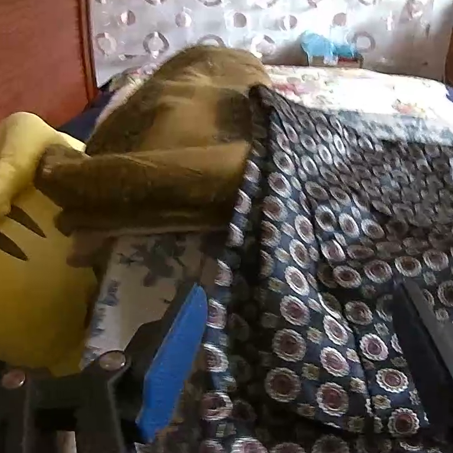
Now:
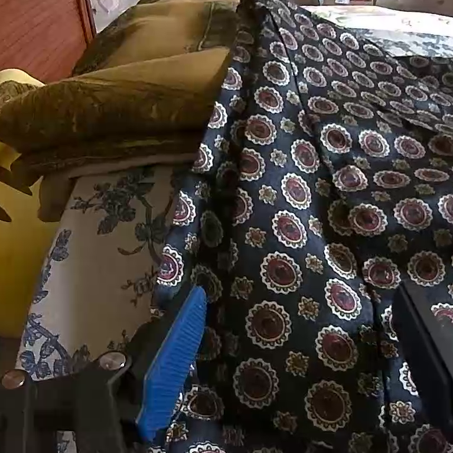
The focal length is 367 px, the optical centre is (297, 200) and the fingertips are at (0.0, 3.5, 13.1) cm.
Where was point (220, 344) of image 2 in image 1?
[253, 370]
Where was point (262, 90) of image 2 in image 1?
[273, 175]
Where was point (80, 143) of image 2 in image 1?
[122, 208]
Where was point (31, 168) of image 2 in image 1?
[75, 224]
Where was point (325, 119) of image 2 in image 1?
[318, 201]
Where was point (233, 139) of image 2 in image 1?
[253, 218]
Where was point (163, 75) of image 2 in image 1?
[203, 164]
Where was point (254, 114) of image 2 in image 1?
[268, 195]
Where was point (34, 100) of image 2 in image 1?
[90, 170]
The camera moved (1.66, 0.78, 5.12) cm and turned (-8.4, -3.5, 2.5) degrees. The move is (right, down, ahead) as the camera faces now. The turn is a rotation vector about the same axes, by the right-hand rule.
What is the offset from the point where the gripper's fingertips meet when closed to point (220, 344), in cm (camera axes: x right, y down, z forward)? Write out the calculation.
Match in image 1: (253, 370)
Lens distortion: noticeable, but triangulation still works here
Without the rotation = (253, 370) rotated by (8.4, 3.5, -2.5) degrees = (283, 309)
Parallax in x = 283 - 220 = 63 px
Pixels from centre = 283 - 297 = -14 px
Depth = (focal length * move right - pixels from centre * move ahead) / parallax = (367 * 1.66 - (-14) * 5.12) / 63 = (609.22 - (-71.68)) / 63 = 680.9 / 63 = 10.8 cm
Right of the camera: about -2.4 cm
Down from the camera: about 4.6 cm
Offset = (right, down, depth) - fingertips = (-2.4, 4.6, 10.8) - (0.0, 3.5, 13.1) = (-2.4, 1.1, -2.3) cm
Would closing now pinch that exact spot? maybe
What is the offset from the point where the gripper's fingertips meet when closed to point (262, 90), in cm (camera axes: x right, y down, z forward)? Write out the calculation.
Match in image 1: (273, 175)
Lens distortion: too large to triangulate
Depth by eye: about 15.1 cm
Right of the camera: about -1.5 cm
Down from the camera: about -4.7 cm
Offset = (right, down, depth) - fingertips = (-1.5, -4.7, 15.1) - (0.0, 3.5, 13.1) = (-1.5, -8.2, 2.0) cm
Would closing now pinch that exact spot? no
